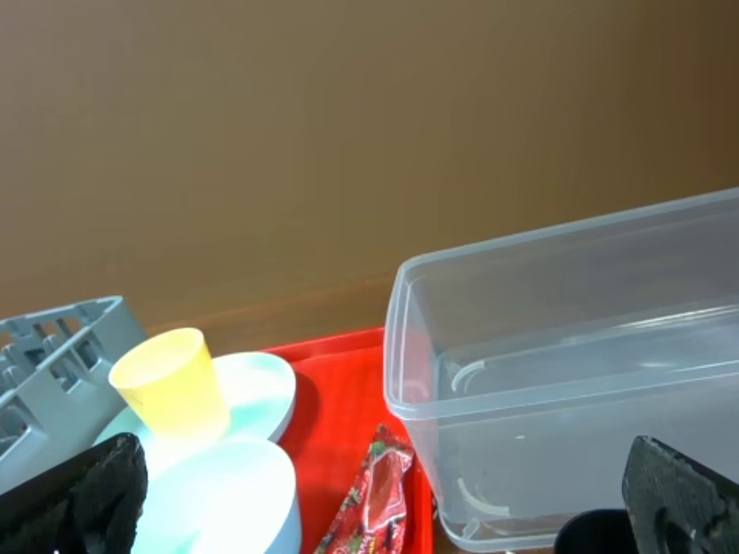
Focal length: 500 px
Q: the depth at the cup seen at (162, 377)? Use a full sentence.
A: The cup seen at (162, 377) sits 362 mm from the camera.
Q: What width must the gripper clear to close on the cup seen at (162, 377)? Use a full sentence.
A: The width of the cup seen at (162, 377) is 66 mm.
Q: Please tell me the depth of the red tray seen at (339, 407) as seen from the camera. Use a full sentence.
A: Looking through the camera, the red tray seen at (339, 407) is about 418 mm away.
